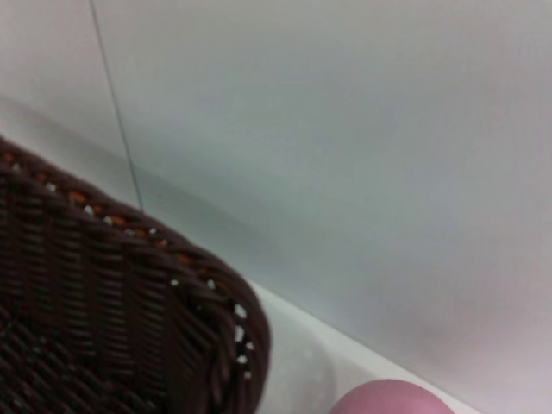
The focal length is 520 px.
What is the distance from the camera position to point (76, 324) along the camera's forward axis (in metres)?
0.260

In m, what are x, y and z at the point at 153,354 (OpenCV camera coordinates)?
(-0.058, 0.066, 0.237)

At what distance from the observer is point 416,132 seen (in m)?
0.180

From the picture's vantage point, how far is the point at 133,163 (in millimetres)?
316

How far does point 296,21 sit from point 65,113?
0.203 meters

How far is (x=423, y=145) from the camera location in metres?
0.181

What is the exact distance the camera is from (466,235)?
0.194 meters

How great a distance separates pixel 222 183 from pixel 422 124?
0.123 m

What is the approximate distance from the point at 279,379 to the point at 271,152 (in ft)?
0.405

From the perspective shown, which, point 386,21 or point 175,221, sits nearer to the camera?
point 386,21

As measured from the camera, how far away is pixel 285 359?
11.16 inches

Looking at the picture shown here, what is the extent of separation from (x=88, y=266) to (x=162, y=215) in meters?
0.107

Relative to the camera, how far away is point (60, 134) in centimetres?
35.1

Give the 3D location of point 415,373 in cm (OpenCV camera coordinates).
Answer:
(6.9, 8.6, 27.2)

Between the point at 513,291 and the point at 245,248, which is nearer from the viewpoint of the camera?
the point at 513,291

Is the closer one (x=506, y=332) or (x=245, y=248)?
(x=506, y=332)

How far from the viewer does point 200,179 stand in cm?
28.1
